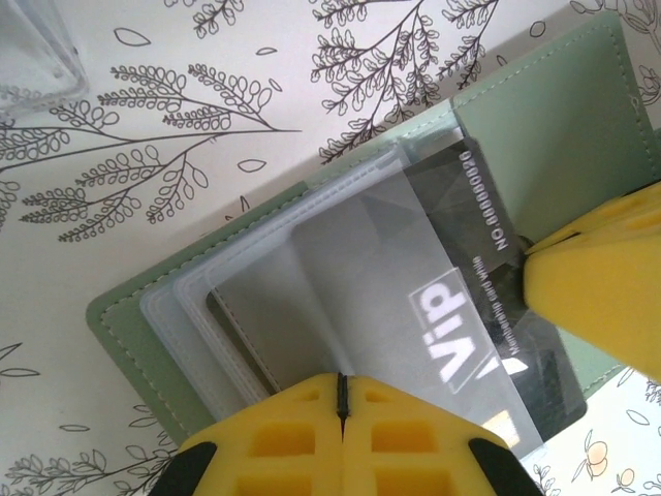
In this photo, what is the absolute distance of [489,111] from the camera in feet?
0.350

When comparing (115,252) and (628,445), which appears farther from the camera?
(628,445)

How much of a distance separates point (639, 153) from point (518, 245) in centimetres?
5.6

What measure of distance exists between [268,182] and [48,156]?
4.7cm

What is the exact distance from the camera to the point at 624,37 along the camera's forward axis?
11.9cm

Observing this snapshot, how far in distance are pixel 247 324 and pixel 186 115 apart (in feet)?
0.163

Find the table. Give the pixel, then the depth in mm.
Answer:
[310, 61], 99 mm

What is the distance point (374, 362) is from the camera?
9.7 centimetres

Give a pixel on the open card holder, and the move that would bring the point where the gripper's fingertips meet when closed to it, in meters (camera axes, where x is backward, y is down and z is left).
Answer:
(563, 124), offset (-0.020, -0.070, -0.064)

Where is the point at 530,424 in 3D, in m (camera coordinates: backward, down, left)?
(-0.109, 0.048, -0.054)

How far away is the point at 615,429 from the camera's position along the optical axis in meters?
0.145

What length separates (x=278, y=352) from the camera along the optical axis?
0.090 meters

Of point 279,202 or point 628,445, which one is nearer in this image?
point 279,202

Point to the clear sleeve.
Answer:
(258, 269)

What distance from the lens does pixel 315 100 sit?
0.330 ft

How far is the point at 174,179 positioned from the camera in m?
0.092

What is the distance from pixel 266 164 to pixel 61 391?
0.069 meters

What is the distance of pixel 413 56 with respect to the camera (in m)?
0.107

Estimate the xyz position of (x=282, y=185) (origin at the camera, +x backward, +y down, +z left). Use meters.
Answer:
(-0.100, -0.016, 0.013)
